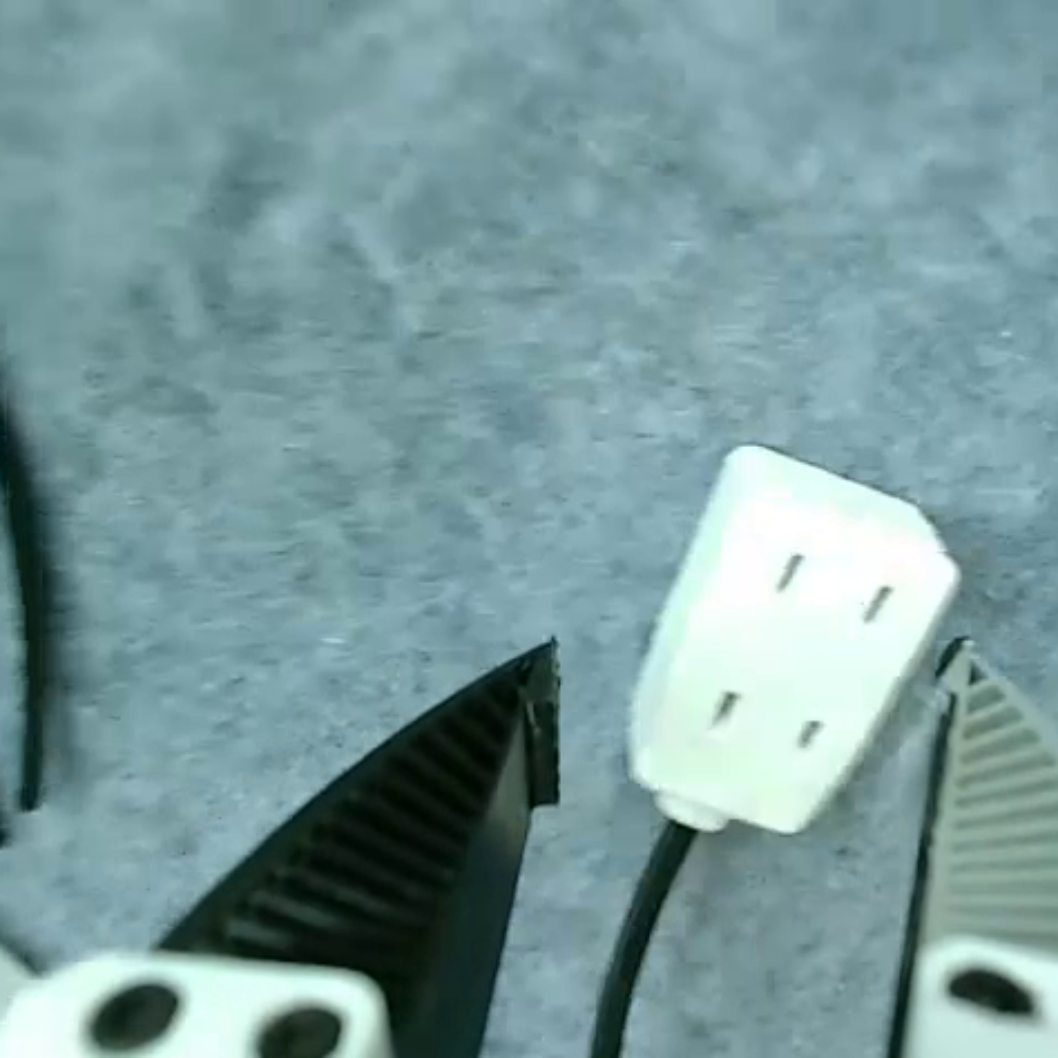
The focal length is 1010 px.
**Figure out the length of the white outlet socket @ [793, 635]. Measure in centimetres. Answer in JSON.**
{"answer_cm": 5.6}

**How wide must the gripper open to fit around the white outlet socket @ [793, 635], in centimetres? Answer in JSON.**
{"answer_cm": 3.3}

